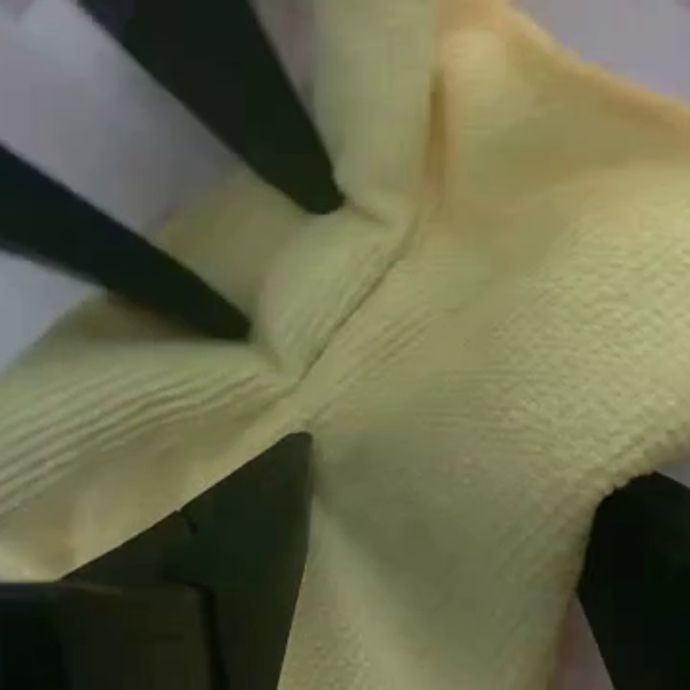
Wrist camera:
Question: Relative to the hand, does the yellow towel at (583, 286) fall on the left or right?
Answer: right

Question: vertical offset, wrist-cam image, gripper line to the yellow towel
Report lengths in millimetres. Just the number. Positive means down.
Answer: -29

